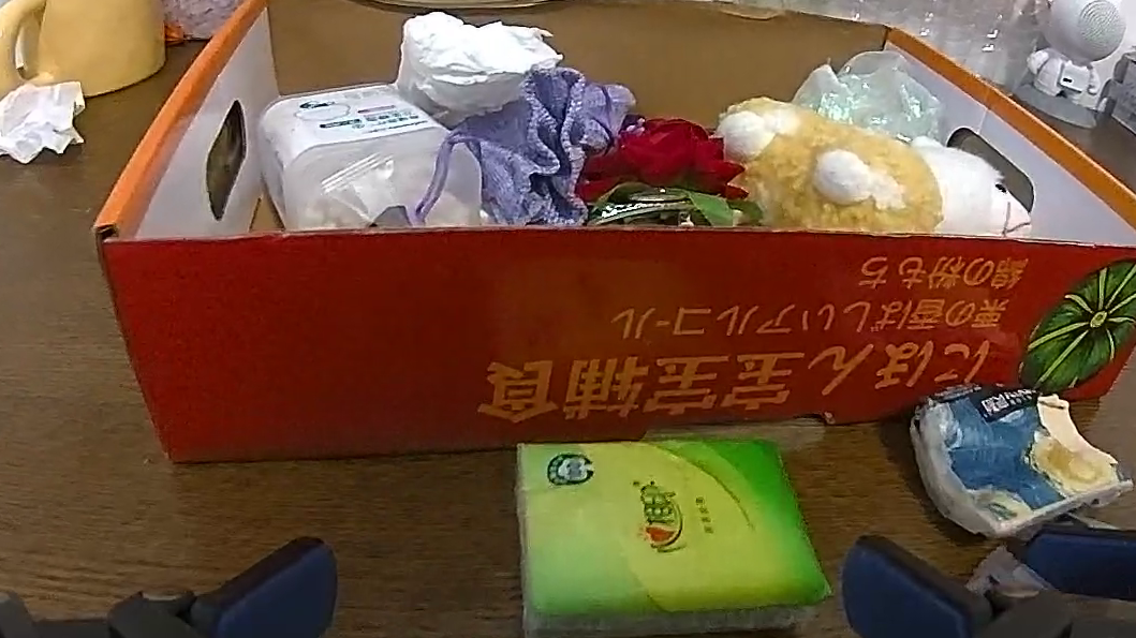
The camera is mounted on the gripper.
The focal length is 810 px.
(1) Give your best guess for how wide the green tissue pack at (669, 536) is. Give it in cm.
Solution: About 6 cm across.
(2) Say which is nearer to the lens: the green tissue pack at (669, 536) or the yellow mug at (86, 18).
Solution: The green tissue pack is closest.
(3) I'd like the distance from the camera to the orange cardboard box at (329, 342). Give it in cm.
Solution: The depth is 18 cm.
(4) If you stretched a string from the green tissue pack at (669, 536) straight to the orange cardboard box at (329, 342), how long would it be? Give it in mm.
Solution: Around 89 mm, point to point.
